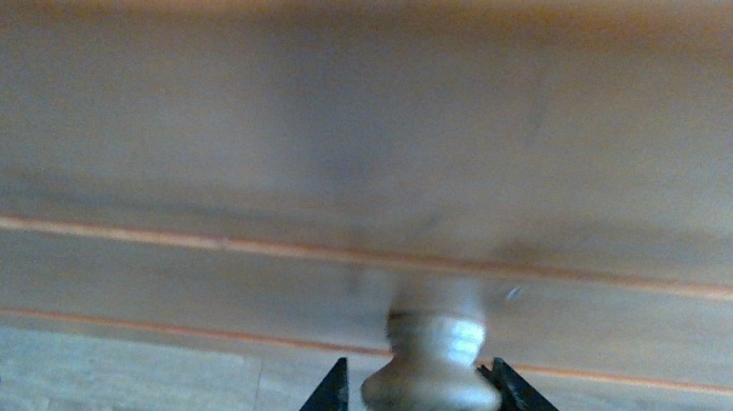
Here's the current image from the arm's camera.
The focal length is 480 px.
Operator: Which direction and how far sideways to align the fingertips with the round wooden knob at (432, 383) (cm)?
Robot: Right 0.2 centimetres.
